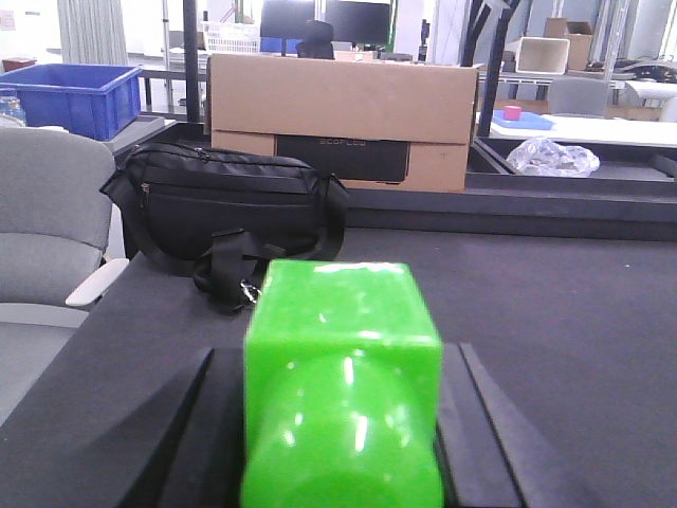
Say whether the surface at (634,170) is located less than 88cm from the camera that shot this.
nope
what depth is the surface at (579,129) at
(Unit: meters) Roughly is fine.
2.08m
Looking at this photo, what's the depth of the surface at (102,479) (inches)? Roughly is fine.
3in
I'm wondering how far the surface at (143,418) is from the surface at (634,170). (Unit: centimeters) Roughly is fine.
196cm
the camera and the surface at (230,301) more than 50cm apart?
yep
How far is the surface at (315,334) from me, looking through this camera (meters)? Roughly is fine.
0.08m
